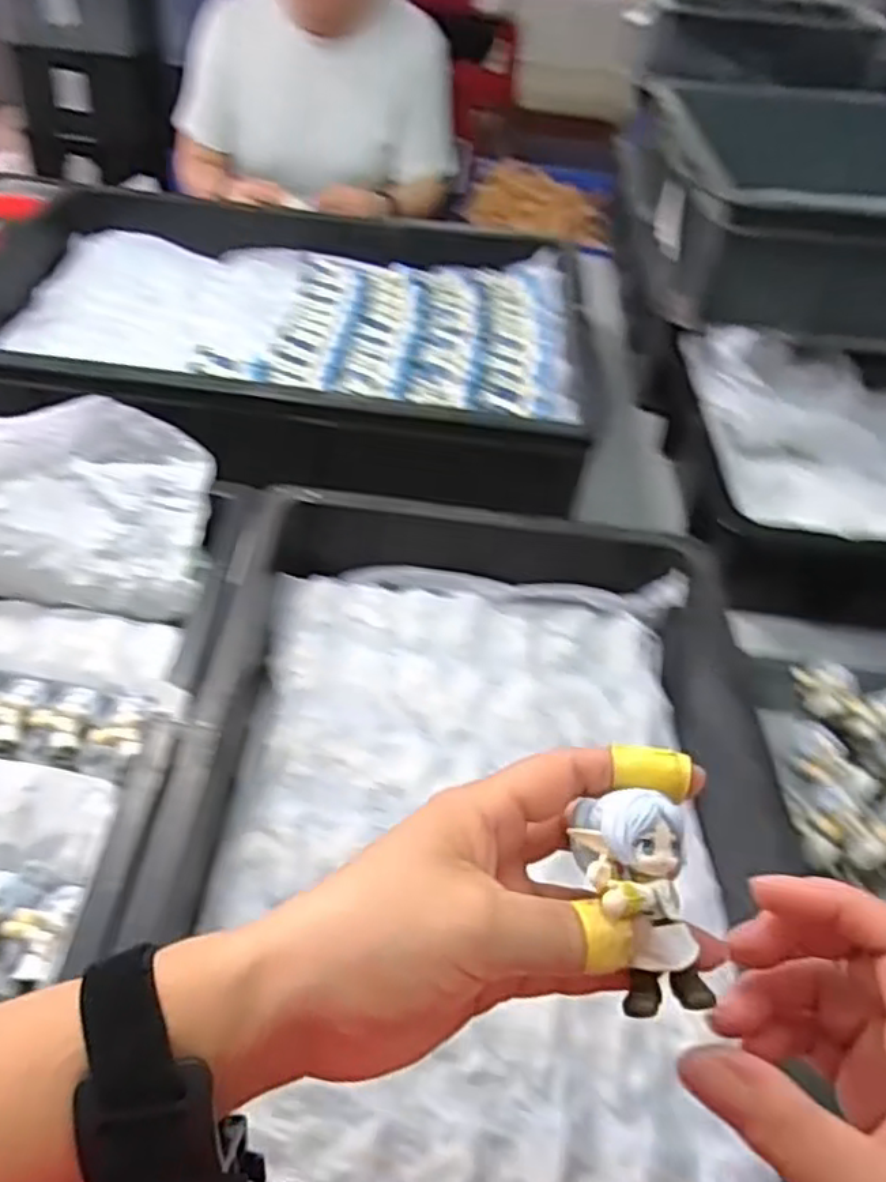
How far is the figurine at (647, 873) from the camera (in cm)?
24.7
